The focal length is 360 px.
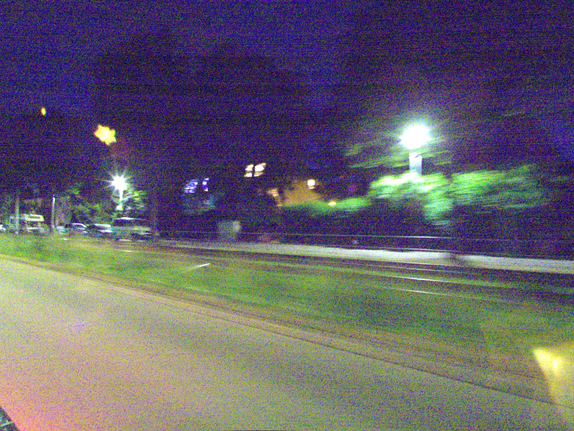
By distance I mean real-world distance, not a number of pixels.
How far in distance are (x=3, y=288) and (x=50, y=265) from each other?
3.34 meters

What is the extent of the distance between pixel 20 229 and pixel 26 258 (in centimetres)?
3804

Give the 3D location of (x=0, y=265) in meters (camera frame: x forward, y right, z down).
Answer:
(12.01, -11.24, 1.79)

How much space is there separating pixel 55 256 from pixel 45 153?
34.7m

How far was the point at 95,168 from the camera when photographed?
44489 millimetres

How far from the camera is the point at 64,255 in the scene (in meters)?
10.7

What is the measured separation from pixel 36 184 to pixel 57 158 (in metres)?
5.19

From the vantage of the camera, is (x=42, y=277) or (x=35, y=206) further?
(x=35, y=206)

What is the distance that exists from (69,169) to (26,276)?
32.7 metres

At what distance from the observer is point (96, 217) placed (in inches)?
1783

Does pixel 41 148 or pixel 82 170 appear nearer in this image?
pixel 41 148

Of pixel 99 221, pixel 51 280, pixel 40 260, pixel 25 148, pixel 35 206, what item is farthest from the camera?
pixel 35 206

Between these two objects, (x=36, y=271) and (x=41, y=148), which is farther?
(x=41, y=148)

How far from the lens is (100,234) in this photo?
2932 cm

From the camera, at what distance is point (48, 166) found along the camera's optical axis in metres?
33.6

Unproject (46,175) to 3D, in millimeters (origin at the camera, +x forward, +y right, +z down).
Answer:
(35493, -27701, -4176)

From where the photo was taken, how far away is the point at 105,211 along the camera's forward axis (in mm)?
44807

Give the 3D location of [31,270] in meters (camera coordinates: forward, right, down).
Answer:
(10.16, -8.45, 1.65)

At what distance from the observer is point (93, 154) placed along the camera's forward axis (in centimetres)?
4392

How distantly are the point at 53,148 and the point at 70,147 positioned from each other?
2144 millimetres

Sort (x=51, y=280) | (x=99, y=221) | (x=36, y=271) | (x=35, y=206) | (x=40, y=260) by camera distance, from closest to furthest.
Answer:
(x=51, y=280) → (x=36, y=271) → (x=40, y=260) → (x=99, y=221) → (x=35, y=206)

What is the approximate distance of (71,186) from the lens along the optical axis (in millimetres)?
35660

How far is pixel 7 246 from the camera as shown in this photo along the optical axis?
1494 cm
